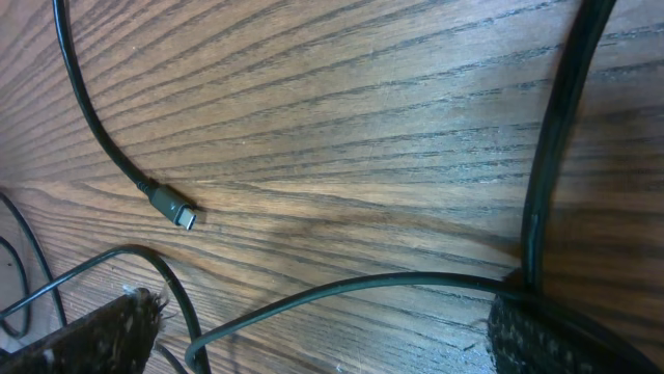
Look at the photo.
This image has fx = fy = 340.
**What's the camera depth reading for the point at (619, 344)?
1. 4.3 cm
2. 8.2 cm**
2.

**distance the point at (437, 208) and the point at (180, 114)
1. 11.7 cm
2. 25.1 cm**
1.

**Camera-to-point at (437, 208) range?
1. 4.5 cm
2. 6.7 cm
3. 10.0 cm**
3.

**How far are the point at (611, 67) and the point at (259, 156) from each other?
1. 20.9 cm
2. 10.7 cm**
2.

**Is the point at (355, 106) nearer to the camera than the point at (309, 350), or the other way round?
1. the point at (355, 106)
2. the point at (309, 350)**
1.

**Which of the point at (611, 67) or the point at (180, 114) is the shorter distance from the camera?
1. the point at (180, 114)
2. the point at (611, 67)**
2.

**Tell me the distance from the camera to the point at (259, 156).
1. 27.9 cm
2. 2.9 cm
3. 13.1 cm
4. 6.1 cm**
3.

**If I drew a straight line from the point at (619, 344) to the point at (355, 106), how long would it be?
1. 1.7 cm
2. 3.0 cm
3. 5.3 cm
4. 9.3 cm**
4.

